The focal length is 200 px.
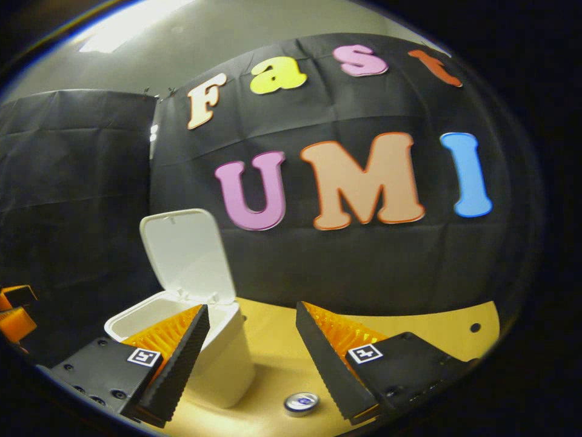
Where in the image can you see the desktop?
[411, 328]

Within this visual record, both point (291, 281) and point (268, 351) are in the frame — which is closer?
point (268, 351)

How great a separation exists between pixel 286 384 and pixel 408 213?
0.585m

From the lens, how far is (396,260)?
0.556 m

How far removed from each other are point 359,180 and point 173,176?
85.6cm

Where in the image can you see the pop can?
[301,403]

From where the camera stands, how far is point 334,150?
59.8 cm

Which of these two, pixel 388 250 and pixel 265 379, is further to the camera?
pixel 388 250

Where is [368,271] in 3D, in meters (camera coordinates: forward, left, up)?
(0.590, -0.257, -0.181)

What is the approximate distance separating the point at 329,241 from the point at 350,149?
0.341m

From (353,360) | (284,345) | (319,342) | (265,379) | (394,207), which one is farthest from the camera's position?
(394,207)

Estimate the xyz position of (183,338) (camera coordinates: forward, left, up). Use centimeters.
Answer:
(7.9, 5.5, -7.4)

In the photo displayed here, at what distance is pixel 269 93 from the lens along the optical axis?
0.661 meters

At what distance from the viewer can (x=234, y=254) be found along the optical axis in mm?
767

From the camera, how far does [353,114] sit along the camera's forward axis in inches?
22.11

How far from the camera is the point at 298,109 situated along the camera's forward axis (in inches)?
24.89

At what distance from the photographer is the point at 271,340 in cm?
41.6

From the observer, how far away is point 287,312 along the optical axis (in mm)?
553

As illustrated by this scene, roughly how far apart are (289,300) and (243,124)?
79.6 cm
